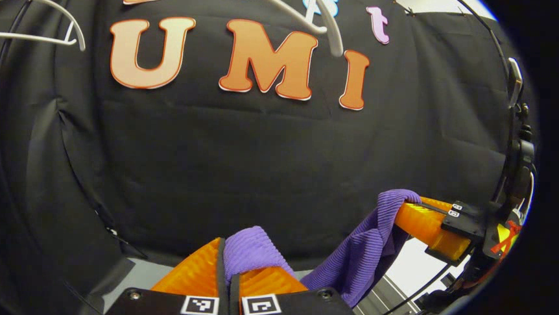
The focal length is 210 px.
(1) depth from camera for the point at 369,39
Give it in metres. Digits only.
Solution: 0.75
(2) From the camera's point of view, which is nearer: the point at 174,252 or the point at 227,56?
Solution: point at 227,56
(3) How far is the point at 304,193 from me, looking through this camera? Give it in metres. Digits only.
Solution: 0.88
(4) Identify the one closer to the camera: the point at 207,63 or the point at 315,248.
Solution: point at 207,63
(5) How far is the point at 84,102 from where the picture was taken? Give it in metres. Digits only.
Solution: 0.48
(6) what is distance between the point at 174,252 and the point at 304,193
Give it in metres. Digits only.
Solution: 0.71
